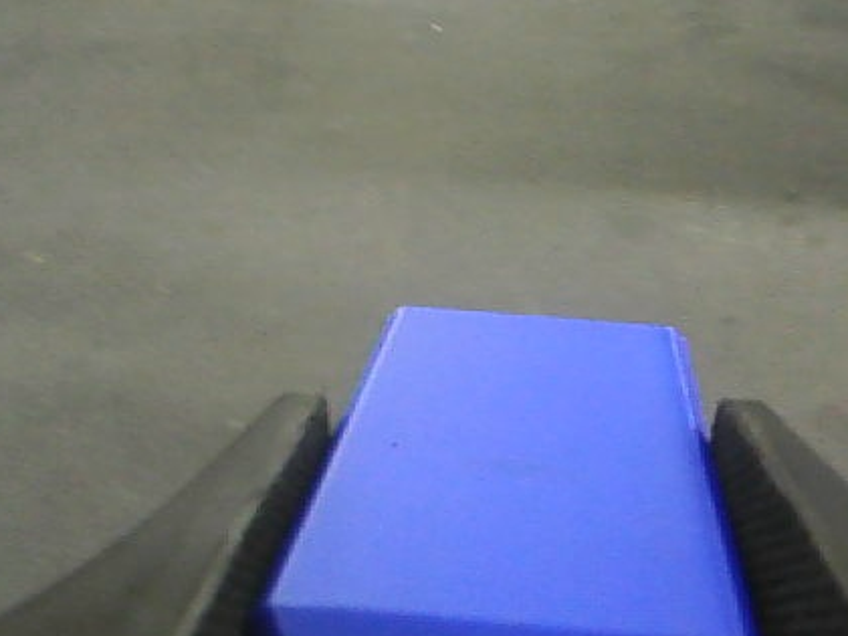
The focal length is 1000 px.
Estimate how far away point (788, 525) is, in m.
0.094
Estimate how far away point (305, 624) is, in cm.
8.9
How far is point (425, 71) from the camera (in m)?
0.808
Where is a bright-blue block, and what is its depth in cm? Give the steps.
Pixel: (509, 566)
Endpoints: (305, 516), (725, 533)
Span in pixels = sqrt((725 - 305)^2 + (533 - 516)^2) = 420 px
True span ≈ 4.3 cm
Distance from the camera = focal length * true span / span in pixels = 1000 * 4.3 / 420 = 10.2 cm
